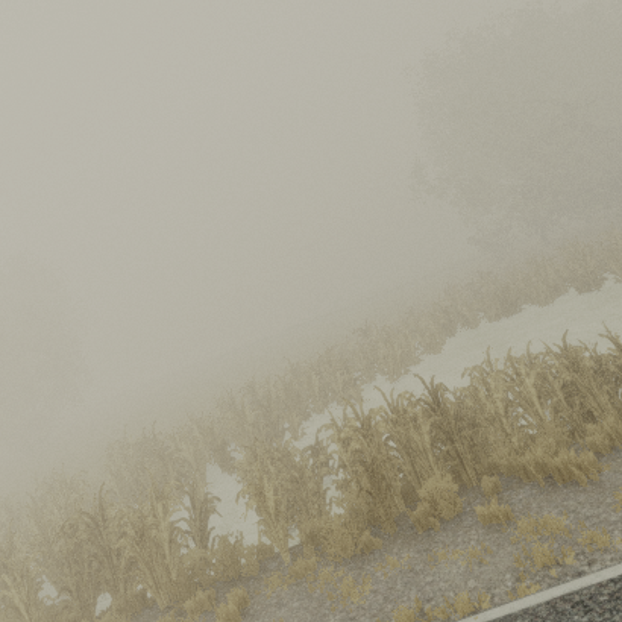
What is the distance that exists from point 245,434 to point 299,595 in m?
8.43

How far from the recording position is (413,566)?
22.8ft

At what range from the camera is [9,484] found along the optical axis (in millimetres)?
26425

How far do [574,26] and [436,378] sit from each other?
33.3 metres

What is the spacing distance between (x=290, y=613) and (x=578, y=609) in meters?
3.68

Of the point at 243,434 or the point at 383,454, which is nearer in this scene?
the point at 383,454

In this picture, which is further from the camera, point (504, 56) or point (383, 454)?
point (504, 56)

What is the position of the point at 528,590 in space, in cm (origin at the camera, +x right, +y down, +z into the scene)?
(232, 295, 559)

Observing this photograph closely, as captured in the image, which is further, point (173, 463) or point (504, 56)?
point (504, 56)

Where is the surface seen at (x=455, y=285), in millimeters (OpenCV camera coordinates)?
(7528, -1436, 25562)

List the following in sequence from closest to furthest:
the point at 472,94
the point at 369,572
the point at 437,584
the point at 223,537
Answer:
1. the point at 437,584
2. the point at 369,572
3. the point at 223,537
4. the point at 472,94

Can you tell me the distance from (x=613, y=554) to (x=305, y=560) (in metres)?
4.10

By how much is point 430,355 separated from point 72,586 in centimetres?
1484

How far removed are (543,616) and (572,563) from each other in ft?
3.18

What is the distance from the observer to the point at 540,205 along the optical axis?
3243 centimetres

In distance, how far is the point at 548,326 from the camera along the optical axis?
63.4 ft

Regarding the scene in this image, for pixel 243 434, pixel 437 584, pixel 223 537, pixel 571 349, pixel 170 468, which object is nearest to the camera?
pixel 437 584

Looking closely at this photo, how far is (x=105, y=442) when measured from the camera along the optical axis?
27381 mm

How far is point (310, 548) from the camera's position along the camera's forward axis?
8280 mm

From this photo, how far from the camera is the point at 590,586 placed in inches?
207

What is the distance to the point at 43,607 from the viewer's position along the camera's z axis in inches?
349
